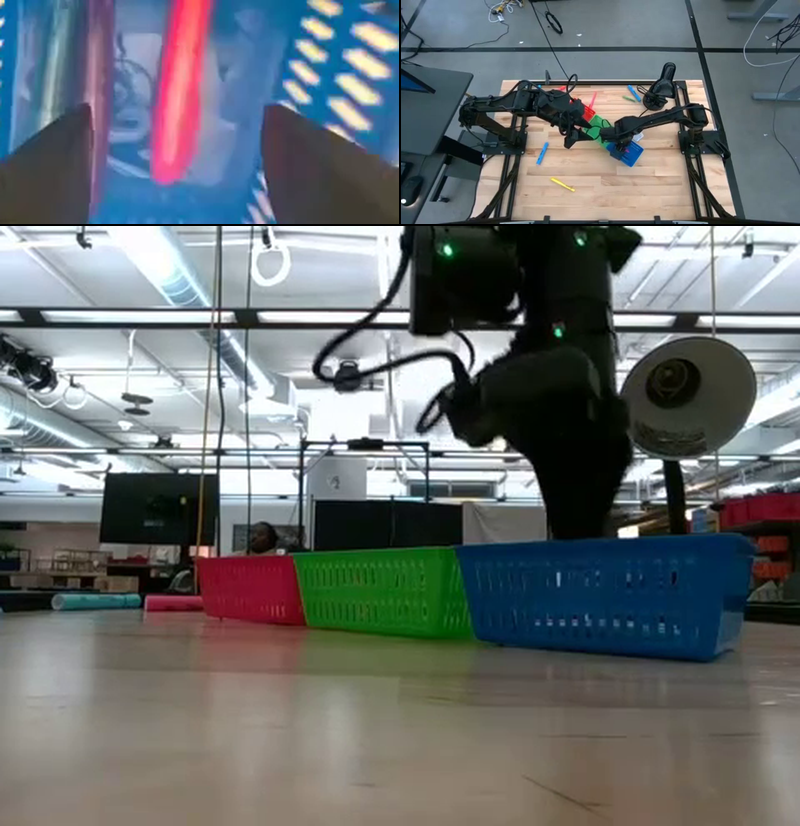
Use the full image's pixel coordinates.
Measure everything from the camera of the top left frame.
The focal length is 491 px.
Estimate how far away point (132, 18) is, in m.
0.156
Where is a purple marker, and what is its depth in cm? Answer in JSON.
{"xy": [94, 55], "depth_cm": 15.6}
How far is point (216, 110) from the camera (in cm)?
16.7
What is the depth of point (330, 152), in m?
0.079
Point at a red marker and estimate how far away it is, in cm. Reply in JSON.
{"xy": [180, 48], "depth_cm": 15.2}
